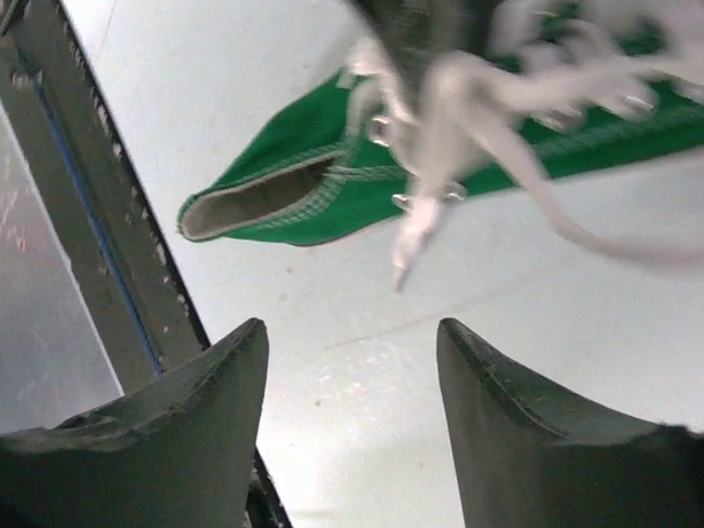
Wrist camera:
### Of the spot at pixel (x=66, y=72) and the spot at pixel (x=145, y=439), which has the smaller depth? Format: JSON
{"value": "spot at pixel (x=145, y=439)"}

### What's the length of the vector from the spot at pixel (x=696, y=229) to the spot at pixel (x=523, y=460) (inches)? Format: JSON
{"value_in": 5.5}

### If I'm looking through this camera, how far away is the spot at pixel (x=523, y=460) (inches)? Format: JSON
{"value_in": 2.9}

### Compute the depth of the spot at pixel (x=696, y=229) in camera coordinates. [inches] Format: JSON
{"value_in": 6.6}

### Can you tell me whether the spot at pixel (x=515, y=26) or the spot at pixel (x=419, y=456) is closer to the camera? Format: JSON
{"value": "spot at pixel (x=515, y=26)"}

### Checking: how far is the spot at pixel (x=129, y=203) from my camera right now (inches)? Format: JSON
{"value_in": 13.6}

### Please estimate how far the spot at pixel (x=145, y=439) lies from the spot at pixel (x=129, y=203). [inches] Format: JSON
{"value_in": 12.4}

